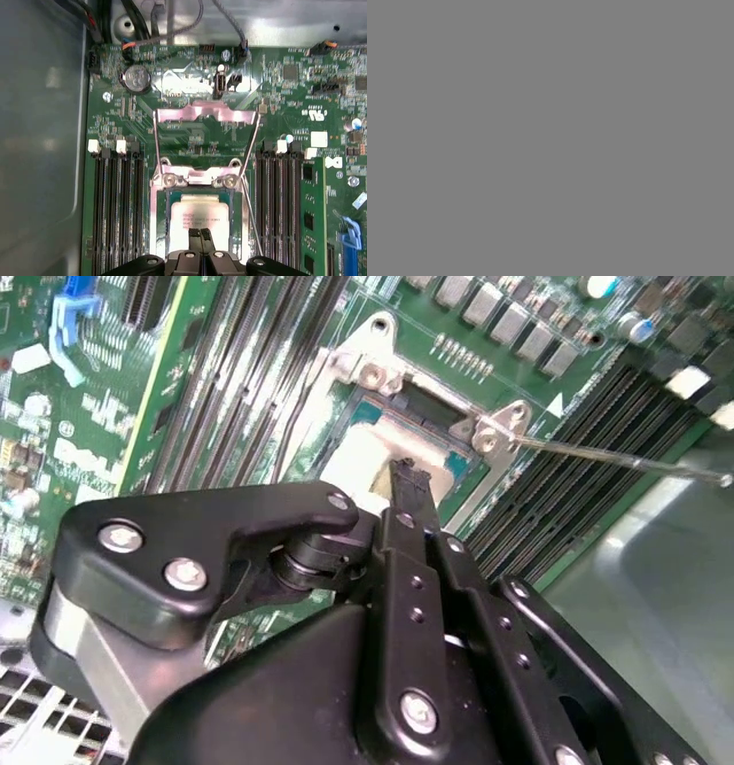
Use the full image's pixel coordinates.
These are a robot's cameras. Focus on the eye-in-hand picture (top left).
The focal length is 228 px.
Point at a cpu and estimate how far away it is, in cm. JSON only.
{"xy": [199, 216], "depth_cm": 16.6}
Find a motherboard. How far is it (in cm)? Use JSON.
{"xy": [195, 138], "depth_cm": 17.8}
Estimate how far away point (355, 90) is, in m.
0.18
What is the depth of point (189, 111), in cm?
12.6
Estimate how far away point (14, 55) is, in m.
0.11
